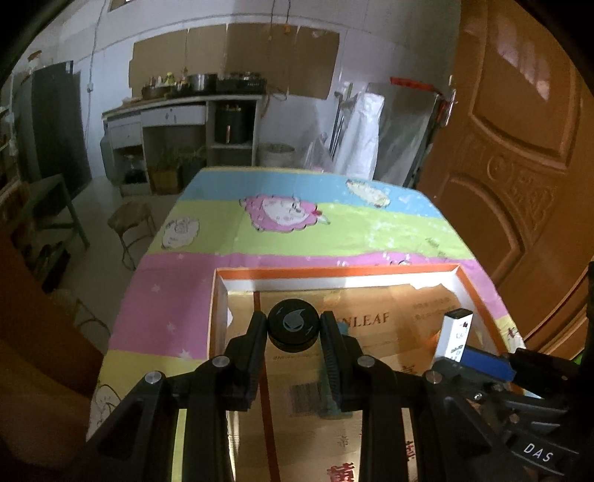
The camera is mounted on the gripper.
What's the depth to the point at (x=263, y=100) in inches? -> 46.3
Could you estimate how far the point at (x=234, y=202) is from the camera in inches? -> 13.5
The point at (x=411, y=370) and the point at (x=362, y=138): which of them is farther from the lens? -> point at (x=362, y=138)
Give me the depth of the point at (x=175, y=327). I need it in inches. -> 7.1
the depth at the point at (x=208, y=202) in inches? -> 13.3
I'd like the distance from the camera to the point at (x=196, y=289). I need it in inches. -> 8.5
